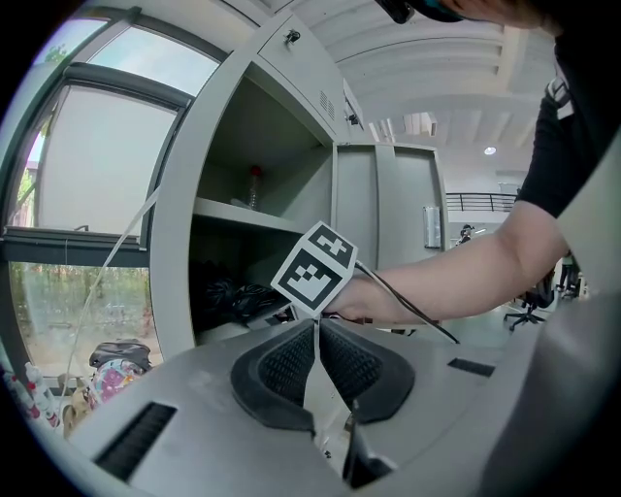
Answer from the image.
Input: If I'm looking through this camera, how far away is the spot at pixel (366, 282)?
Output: ~17.4 centimetres
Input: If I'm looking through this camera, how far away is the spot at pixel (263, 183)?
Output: ~47.9 centimetres
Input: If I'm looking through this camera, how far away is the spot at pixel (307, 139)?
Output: ~30.1 centimetres
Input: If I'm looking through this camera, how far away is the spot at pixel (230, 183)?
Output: ~45.8 centimetres
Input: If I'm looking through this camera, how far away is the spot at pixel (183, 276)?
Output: ~9.6 centimetres
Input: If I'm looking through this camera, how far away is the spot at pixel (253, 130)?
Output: ~26.9 centimetres
